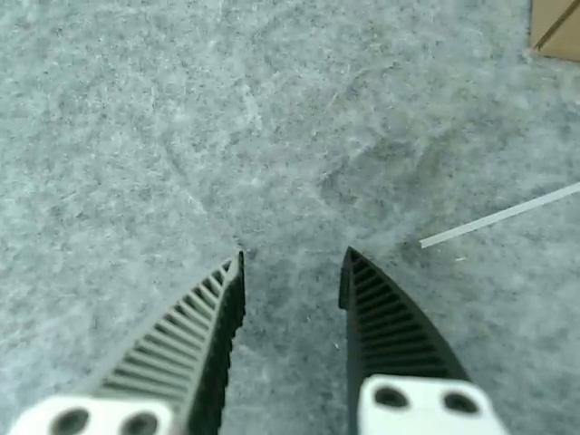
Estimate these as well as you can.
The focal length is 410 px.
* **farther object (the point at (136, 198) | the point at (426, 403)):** The point at (136, 198).
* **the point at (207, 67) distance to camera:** 171 mm.
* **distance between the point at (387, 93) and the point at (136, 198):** 108 mm.
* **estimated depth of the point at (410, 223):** 152 mm.
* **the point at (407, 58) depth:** 171 mm.
